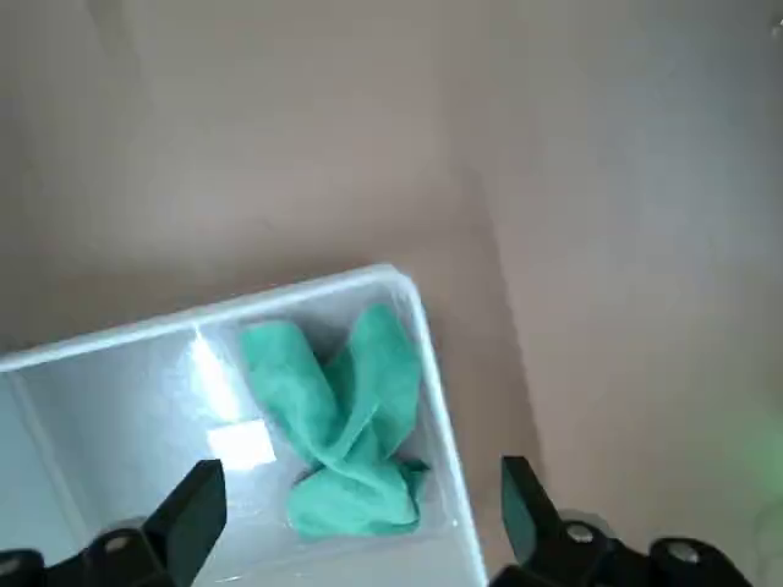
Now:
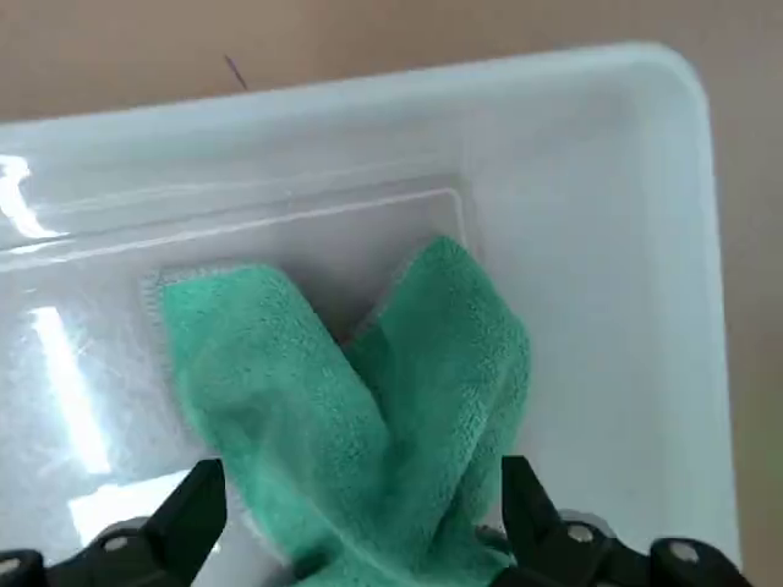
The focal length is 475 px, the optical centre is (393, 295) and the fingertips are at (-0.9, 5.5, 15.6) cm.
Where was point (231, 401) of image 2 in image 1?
[270, 389]
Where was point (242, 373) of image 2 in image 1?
[274, 375]
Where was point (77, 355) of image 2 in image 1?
[219, 363]
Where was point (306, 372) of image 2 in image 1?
[303, 379]
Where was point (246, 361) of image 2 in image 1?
[276, 369]
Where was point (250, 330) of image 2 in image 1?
[278, 354]
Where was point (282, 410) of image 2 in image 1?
[289, 395]
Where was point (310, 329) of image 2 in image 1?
[305, 358]
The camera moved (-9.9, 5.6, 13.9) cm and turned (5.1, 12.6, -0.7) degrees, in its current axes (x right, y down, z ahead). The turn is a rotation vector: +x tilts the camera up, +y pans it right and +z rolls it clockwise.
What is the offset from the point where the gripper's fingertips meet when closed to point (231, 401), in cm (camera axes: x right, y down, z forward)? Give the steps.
Same point in image 1: (270, 389)
Lens distortion: small
With the camera's turn undone = (270, 389) rotated by (-5.1, -12.6, 0.7) degrees = (144, 442)
Disparity in x = 144 - 231 = -87 px
Pixels from centre = 144 - 393 = -249 px
Depth = (focal length × move right - pixels from centre × move ahead) / disparity = (475 × (-9.9) - (-249) × 13.9) / (-87) = (-4702.5 - (-3461.1)) / (-87) = -1241.4 / (-87) = 14.3 cm
Right of the camera = (x - centre x) × depth / focal length = (231 - 393) × 14.3 / 475 = -4.9 cm
Down from the camera = (y - centre y) × depth / focal length = (401 - 295) × 14.3 / 475 = 3.2 cm
Offset = (right, down, depth) - fingertips = (-4.9, 3.2, 14.3) - (-0.9, 5.5, 15.6) = (-4.0, -2.3, -1.3) cm
Between the fingers? no
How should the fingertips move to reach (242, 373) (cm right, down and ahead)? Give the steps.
Same point in image 1: (274, 375)
Lens distortion: small
With the camera's turn undone = (274, 375) rotated by (-5.1, -12.6, 0.7) degrees = (149, 426)
Disparity in x = 149 - 242 = -93 px
Pixels from centre = 149 - 393 = -244 px
Depth = (focal length × move right - pixels from centre × move ahead) / disparity = (475 × (-9.9) - (-244) × 13.9) / (-93) = (-4702.5 - (-3391.6)) / (-93) = -1310.9 / (-93) = 14.1 cm
Right of the camera = (x - centre x) × depth / focal length = (242 - 393) × 14.1 / 475 = -4.5 cm
Down from the camera = (y - centre y) × depth / focal length = (373 - 295) × 14.1 / 475 = 2.3 cm
Offset = (right, down, depth) - fingertips = (-4.5, 2.3, 14.1) - (-0.9, 5.5, 15.6) = (-3.6, -3.2, -1.5) cm
Between the fingers? no
